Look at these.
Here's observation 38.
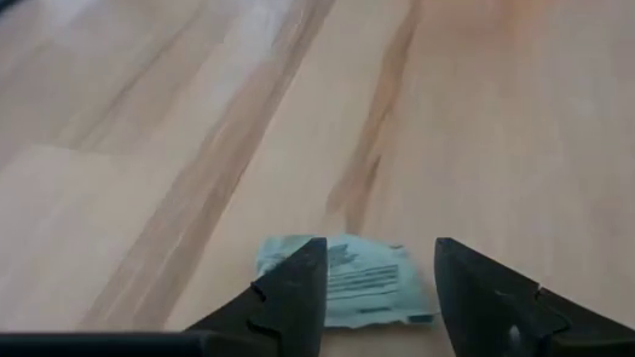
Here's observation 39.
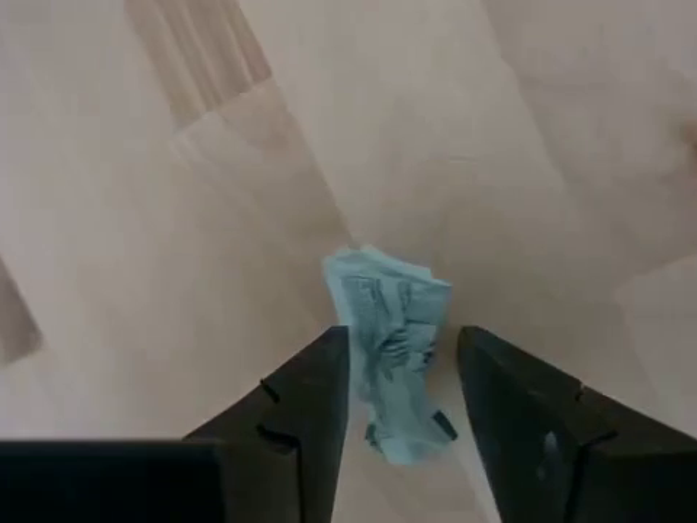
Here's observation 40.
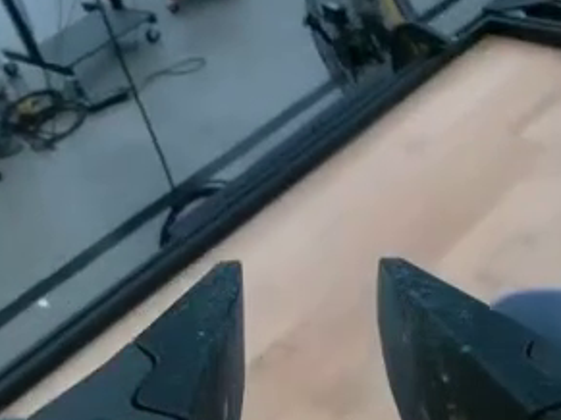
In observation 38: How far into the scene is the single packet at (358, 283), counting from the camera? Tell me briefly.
Around 11.3 centimetres.
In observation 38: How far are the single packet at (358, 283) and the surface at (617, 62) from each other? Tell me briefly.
roughly 16.1 centimetres
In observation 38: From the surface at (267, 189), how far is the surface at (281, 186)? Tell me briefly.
About 0.5 centimetres, straight-line.
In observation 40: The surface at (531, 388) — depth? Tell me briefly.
Somewhere near 6.5 centimetres.
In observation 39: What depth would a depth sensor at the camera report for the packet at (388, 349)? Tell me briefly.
Roughly 10.9 centimetres from the viewpoint.
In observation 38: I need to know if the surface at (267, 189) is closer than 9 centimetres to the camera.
No
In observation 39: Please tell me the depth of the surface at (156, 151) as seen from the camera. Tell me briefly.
About 11.7 centimetres from the camera.
